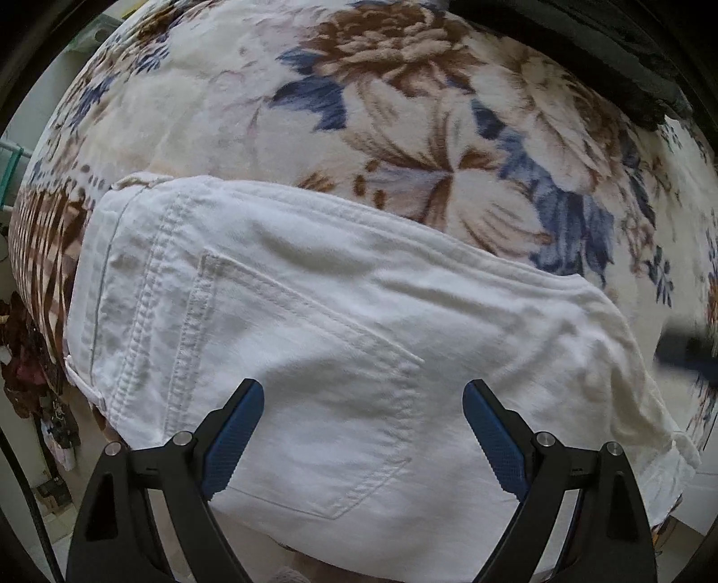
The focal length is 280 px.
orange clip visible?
No.
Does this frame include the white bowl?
No.
